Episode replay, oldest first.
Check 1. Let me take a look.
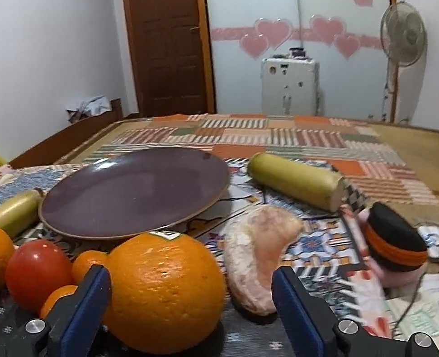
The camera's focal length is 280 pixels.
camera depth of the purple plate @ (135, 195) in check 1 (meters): 0.276
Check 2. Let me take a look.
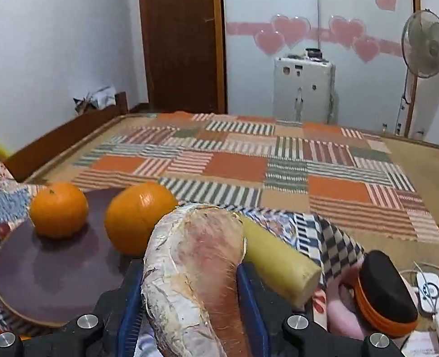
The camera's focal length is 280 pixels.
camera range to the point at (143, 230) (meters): 0.206
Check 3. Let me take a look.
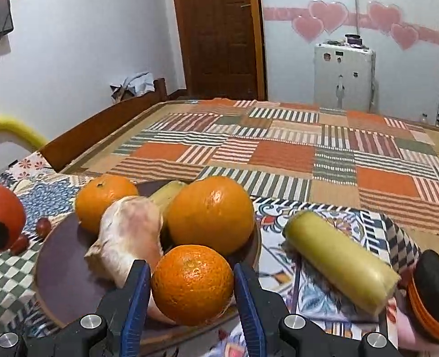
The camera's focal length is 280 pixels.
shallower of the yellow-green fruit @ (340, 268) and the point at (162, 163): yellow-green fruit @ (340, 268)
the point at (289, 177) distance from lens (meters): 0.699
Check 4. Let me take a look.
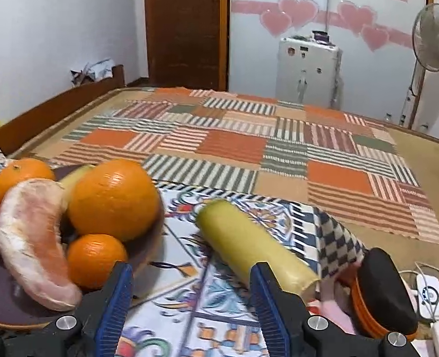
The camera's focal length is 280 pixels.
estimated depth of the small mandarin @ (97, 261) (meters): 0.142
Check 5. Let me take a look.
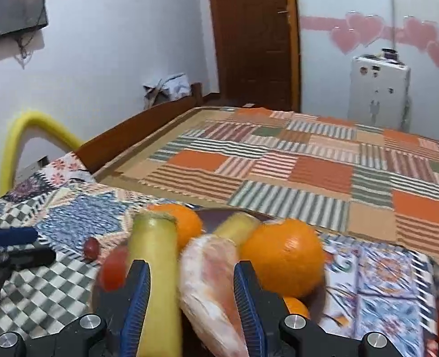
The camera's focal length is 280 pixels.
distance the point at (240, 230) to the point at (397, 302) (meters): 0.163
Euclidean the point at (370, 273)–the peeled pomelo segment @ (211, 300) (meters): 0.170
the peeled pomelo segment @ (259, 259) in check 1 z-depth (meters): 0.172
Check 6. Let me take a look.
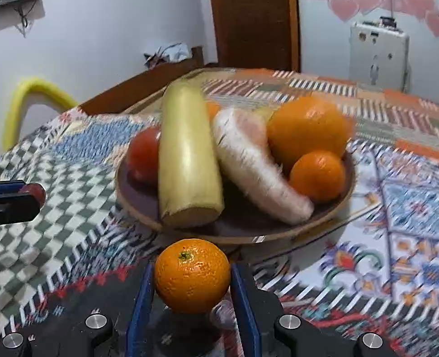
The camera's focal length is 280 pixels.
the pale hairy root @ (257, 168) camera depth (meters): 0.157
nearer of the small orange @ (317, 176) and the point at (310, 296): point at (310, 296)
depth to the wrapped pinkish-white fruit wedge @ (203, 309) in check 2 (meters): 0.088
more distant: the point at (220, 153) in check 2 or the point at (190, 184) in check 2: point at (220, 153) in check 2
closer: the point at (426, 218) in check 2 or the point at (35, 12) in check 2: point at (426, 218) in check 2
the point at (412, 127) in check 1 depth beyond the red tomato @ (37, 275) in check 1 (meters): 1.113
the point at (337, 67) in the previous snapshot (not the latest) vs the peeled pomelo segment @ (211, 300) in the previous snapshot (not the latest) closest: peeled pomelo segment @ (211, 300) in the previous snapshot (not the latest)
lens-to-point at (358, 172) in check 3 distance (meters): 0.702
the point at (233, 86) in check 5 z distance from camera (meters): 2.840
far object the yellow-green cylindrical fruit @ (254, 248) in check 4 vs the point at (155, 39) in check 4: point at (155, 39) in check 4
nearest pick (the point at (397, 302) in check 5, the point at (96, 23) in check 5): point at (397, 302) in check 5
